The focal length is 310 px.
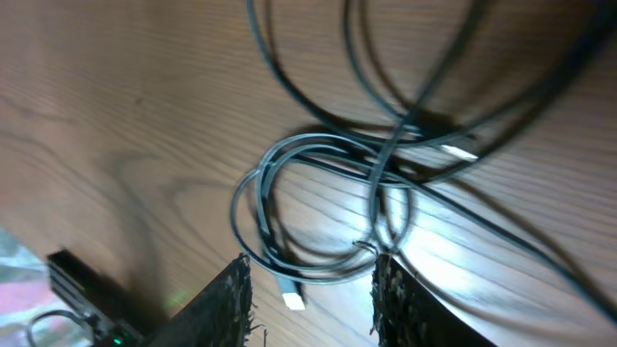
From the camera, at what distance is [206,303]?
0.234 ft

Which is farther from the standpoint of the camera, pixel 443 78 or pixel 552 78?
pixel 443 78

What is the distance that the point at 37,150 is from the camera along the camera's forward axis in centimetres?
42.1

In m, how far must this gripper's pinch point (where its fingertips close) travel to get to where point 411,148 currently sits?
0.10

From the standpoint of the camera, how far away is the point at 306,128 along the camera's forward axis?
7.88 inches

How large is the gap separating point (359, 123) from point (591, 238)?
120 mm

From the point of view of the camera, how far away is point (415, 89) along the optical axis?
16.2cm

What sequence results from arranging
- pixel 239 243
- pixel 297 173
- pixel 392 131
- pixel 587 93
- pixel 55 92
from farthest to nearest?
pixel 55 92
pixel 239 243
pixel 297 173
pixel 392 131
pixel 587 93

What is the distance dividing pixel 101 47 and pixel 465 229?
1.124 feet

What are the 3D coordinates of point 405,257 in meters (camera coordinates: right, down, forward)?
(0.059, 0.050, 0.184)

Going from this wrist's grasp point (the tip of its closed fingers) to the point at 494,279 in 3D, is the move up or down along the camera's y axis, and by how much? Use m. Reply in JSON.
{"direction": "down", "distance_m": 0.021}

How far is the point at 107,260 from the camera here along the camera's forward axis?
0.38 m

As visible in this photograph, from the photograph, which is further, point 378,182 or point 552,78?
point 378,182

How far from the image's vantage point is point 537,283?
152mm

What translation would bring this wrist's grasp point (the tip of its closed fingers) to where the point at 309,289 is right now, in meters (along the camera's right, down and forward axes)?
(0.003, 0.050, 0.132)

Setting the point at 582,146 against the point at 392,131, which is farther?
the point at 392,131

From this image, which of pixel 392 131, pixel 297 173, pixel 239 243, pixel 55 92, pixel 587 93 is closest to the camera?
pixel 587 93

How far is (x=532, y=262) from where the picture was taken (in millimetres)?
151

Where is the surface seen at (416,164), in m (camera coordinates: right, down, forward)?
(0.060, -0.004, 0.170)

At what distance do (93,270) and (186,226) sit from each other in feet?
0.75

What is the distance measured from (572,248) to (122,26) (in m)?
0.35

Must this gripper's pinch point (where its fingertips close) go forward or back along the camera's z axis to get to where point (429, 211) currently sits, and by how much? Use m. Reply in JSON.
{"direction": "forward", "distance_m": 0.077}

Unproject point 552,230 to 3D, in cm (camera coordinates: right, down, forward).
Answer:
(11.5, 2.7, 14.4)

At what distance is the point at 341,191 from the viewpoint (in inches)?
7.73

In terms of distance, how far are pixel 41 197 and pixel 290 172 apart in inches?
17.30

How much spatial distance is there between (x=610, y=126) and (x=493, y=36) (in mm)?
60

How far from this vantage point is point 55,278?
0.43 meters
